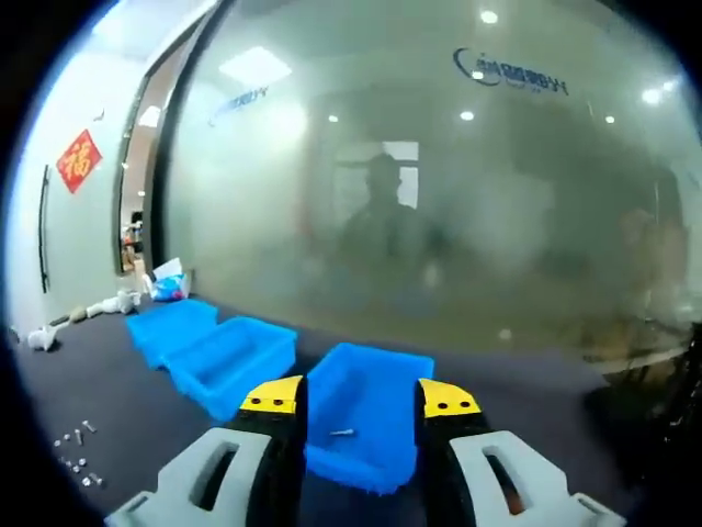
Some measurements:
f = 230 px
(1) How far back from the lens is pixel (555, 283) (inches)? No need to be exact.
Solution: About 11 inches.
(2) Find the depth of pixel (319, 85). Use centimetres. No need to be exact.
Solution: Estimated at 35 centimetres.
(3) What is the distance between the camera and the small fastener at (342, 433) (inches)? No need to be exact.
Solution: Estimated at 8 inches.
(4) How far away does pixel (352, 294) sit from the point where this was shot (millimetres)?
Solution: 413 millimetres or so.
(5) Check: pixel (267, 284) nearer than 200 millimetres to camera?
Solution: No.
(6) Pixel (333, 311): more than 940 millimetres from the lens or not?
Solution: No.
